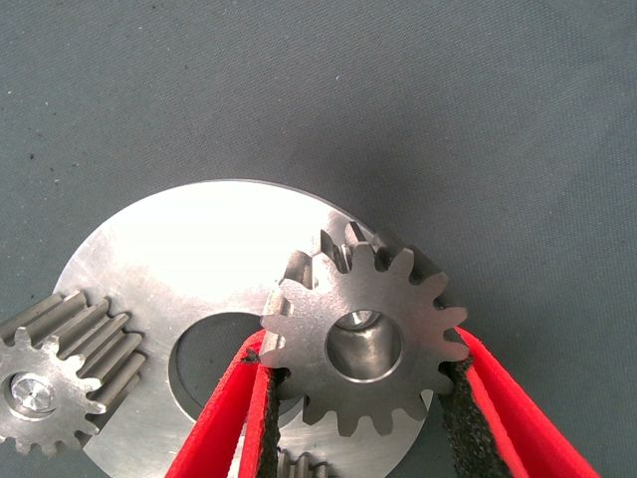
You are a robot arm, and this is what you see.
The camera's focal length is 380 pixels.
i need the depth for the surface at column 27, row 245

131mm

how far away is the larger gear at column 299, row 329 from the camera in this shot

73mm

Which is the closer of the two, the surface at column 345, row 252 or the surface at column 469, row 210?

The surface at column 345, row 252

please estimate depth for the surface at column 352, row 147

124mm

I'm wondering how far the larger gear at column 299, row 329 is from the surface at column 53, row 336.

77mm

